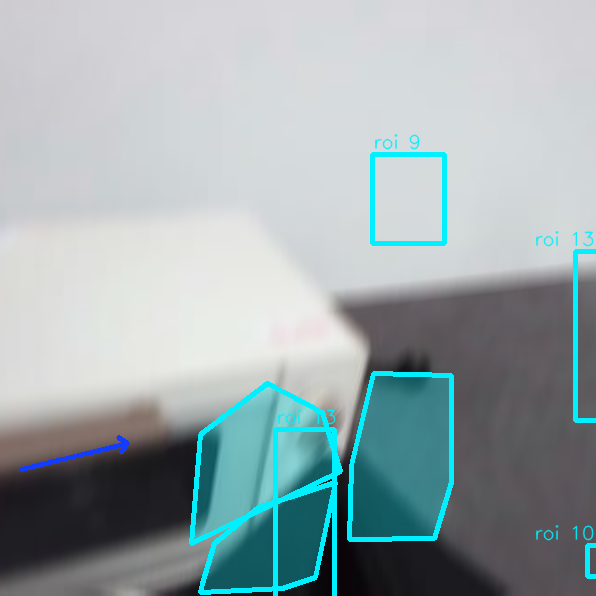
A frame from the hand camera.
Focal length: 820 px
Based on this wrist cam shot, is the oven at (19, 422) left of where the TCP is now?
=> Yes
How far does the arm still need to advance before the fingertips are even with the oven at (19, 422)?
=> About 28.1cm
